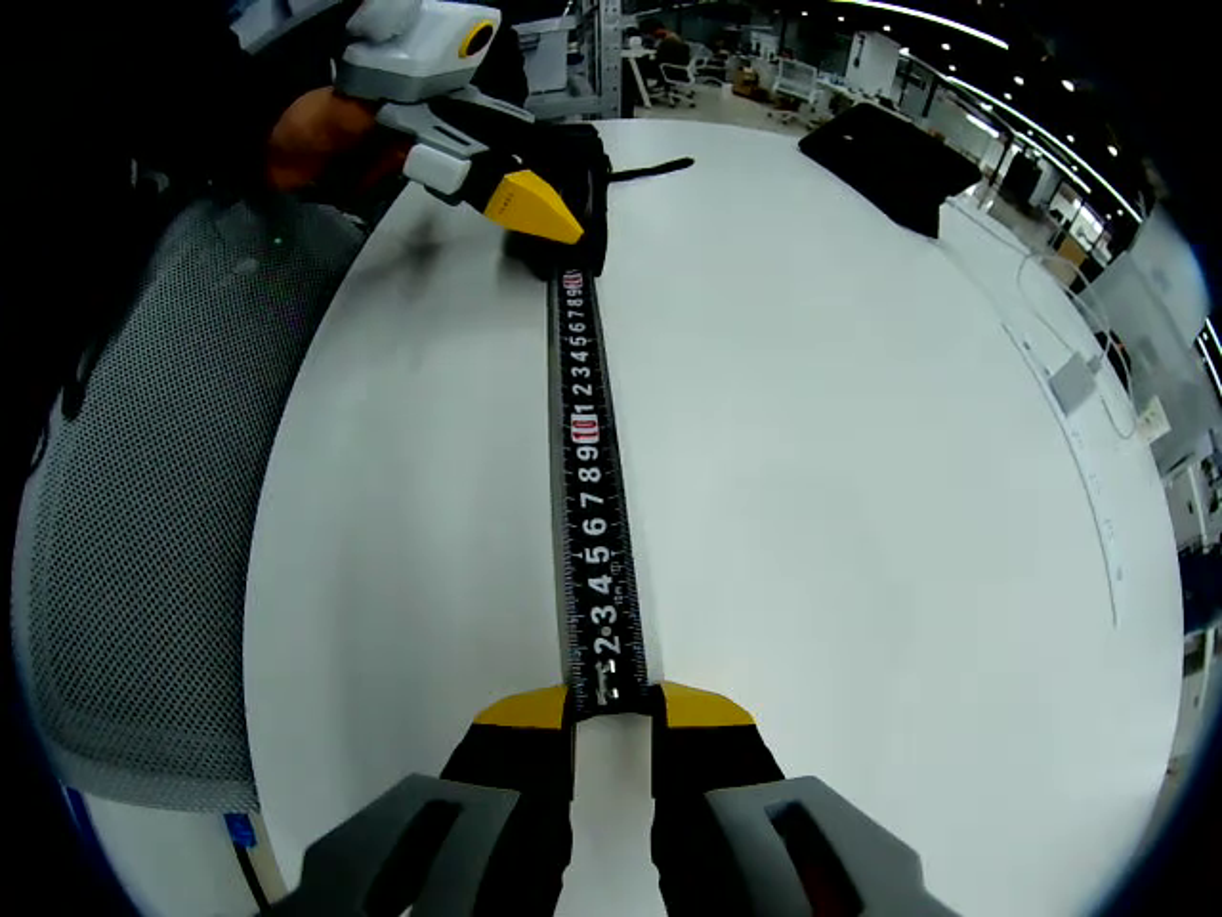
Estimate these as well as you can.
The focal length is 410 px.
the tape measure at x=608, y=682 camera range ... 106 millimeters
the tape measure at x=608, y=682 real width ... 23 millimeters
